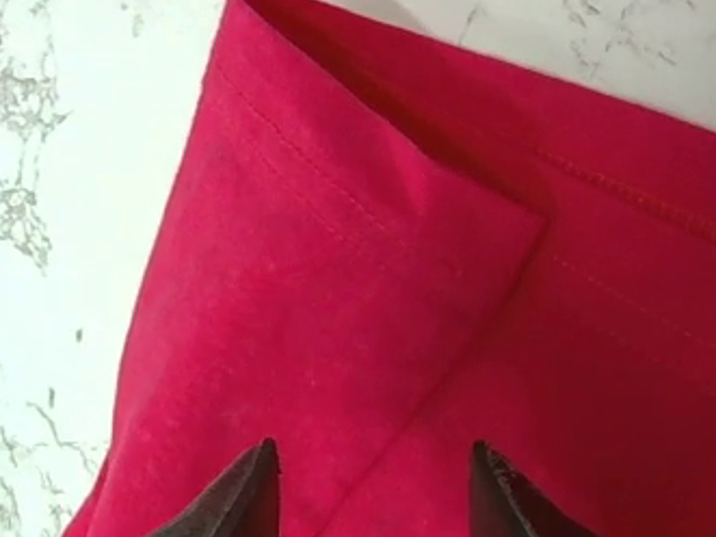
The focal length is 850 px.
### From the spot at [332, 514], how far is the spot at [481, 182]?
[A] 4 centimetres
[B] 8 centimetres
B

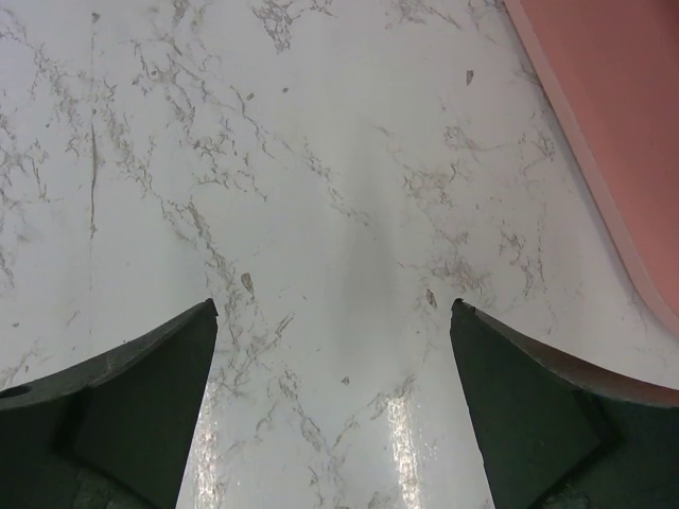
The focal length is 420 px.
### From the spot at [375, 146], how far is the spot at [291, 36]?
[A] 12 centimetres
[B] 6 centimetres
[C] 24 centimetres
A

